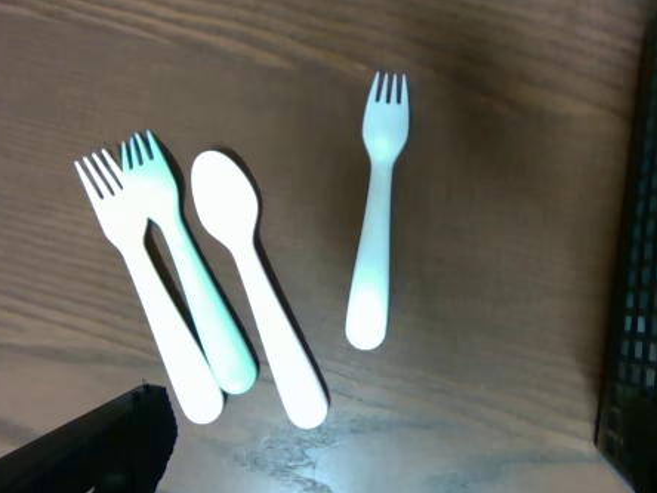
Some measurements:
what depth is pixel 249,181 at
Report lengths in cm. It's about 27.8 centimetres away.
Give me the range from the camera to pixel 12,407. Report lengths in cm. Roughly 28.5 centimetres from the viewpoint.
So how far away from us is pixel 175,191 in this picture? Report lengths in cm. Pixel 175,191 sits about 28.1 centimetres away.
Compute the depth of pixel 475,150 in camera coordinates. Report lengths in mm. Maybe 273 millimetres.
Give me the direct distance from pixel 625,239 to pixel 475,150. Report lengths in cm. Approximately 9.7 centimetres.
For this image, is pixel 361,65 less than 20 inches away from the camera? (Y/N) Y.
